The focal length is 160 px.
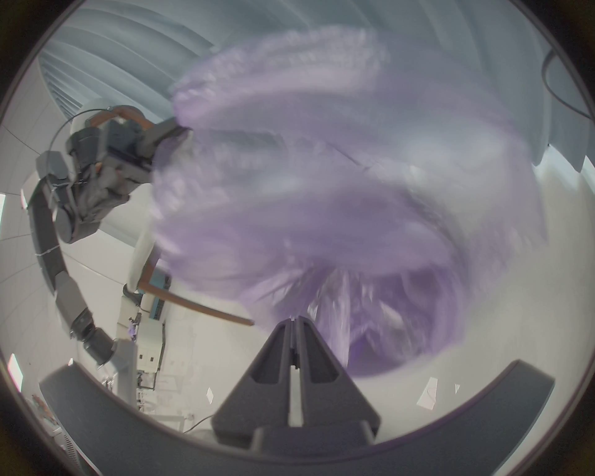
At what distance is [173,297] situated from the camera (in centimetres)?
38.0
